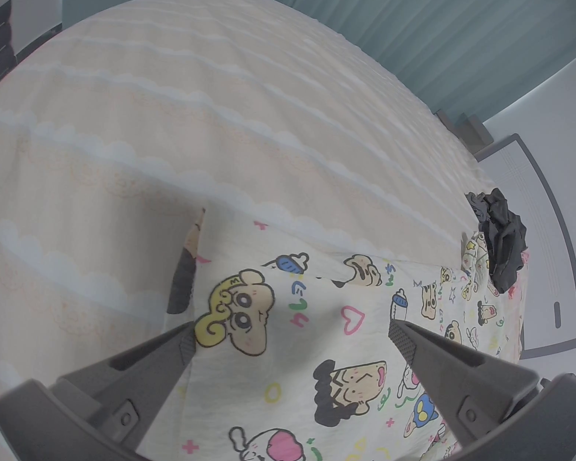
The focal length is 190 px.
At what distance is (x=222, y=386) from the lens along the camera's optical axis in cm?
8.0

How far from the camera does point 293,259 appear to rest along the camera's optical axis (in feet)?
0.40

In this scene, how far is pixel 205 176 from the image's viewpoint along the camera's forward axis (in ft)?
0.39

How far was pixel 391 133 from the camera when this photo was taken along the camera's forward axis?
0.30 meters

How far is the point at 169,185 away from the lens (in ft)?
0.35

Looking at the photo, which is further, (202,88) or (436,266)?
(436,266)

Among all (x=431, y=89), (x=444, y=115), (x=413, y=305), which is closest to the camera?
(x=413, y=305)

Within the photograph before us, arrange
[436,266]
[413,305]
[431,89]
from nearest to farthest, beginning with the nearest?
[413,305]
[436,266]
[431,89]

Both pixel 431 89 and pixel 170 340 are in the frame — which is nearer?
pixel 170 340

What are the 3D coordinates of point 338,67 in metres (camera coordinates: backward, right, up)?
(-0.322, 0.103, 0.347)

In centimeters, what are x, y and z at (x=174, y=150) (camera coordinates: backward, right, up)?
(-11.5, -7.8, 5.5)

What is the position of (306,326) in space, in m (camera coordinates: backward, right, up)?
(-0.112, 0.011, -0.060)

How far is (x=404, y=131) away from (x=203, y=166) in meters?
0.42

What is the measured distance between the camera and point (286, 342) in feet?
0.34

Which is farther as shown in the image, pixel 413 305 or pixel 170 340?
pixel 413 305

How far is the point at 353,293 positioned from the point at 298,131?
0.511 ft

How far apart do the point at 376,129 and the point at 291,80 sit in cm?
15.5

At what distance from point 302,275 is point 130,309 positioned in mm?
101

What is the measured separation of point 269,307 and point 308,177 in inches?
4.24

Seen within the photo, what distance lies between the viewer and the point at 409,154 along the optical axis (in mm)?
302

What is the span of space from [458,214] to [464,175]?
41.3 cm

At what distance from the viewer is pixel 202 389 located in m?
0.08

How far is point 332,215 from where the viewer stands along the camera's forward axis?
0.15m
